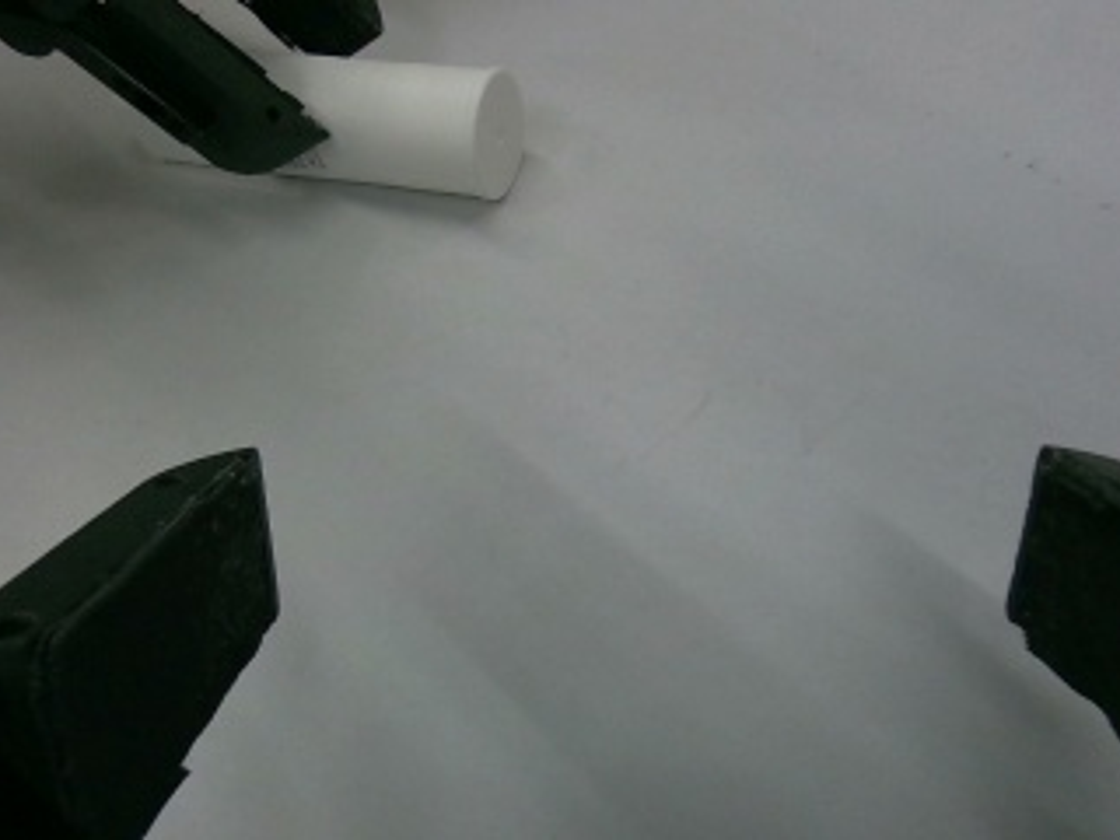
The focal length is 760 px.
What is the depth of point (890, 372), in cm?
13.0
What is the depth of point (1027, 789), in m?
0.100
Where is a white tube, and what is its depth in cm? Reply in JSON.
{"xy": [425, 124], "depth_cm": 14.4}
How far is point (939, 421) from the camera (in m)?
0.125
